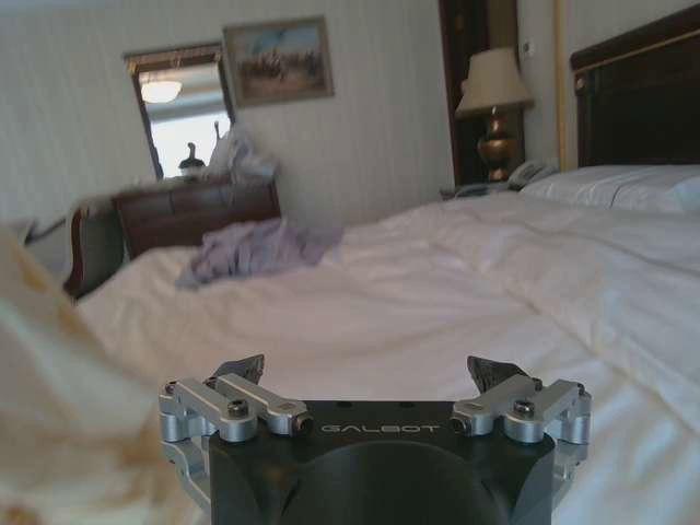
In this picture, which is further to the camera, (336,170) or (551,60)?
(336,170)

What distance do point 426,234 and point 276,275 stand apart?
1.624 feet

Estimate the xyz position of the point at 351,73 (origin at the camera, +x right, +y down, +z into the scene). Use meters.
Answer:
(0.058, -1.576, 3.511)

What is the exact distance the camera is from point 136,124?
336.6cm

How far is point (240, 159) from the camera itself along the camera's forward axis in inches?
121.96

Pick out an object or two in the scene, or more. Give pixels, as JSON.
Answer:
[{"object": "clothes", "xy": [44, 371]}]

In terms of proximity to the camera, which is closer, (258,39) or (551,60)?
(551,60)

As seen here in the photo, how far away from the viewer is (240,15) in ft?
10.838

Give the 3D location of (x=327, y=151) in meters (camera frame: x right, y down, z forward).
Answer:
(-0.144, -0.964, 3.621)

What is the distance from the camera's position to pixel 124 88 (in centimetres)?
330.0

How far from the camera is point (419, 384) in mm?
541

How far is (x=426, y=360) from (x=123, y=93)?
11.777ft

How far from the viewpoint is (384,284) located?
933 millimetres

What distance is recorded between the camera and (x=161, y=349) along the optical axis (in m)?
0.769

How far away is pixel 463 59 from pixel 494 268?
123.64 inches

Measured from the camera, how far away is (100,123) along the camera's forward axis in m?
3.328

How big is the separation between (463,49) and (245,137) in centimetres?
187.8

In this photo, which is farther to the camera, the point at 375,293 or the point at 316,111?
the point at 316,111
